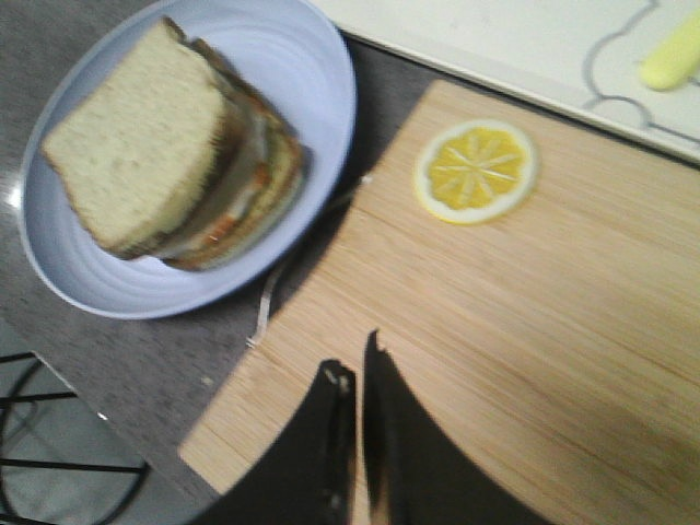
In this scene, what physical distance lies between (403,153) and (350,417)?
0.213 metres

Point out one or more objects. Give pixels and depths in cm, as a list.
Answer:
- bread [132, 143]: 29.9 cm

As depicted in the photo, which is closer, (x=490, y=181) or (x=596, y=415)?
(x=596, y=415)

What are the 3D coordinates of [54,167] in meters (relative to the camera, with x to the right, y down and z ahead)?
(-0.178, -0.050, 0.330)

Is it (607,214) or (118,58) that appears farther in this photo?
(118,58)

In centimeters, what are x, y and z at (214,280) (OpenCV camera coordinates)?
(-7.6, 1.8, 31.1)

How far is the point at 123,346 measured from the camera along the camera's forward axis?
1.049ft

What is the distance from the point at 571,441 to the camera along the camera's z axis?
223 millimetres

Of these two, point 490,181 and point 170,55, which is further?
point 170,55

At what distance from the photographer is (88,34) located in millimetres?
421

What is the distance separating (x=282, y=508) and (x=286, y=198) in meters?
0.244

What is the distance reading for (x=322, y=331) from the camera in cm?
27.2

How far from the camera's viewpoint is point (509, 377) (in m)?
0.238

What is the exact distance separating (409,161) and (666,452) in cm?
17.2

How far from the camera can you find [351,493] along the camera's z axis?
0.104 m

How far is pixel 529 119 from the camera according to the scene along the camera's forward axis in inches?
10.71

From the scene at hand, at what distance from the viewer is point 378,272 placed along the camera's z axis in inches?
10.70

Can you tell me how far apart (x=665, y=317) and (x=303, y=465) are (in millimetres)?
206
